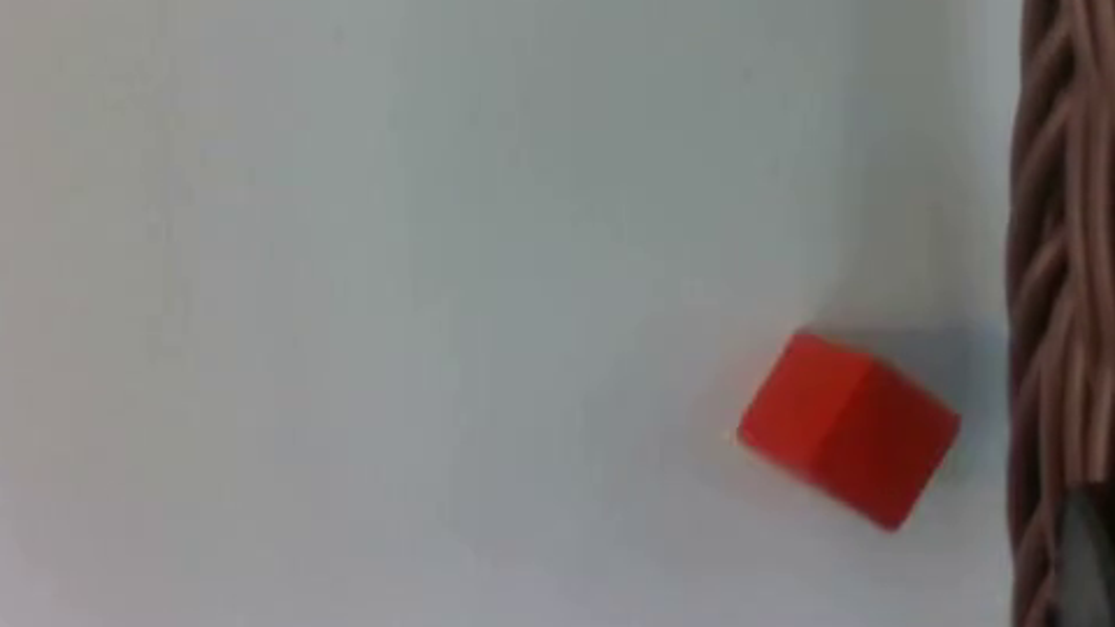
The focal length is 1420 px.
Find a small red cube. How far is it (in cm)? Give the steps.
Position in the image: (844, 428)
Opposite edges: (768, 375), (933, 474)
Span in the image = √((933 - 768)² + (474 - 375)²) = 192 px
Real span ≈ 4.2 cm
Distance from the camera = focal length · real span / span in the image = 1420 · 4.2 / 192 = 31.1 cm
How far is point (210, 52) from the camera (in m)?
0.269
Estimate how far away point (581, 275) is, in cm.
30.6
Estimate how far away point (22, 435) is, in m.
0.260
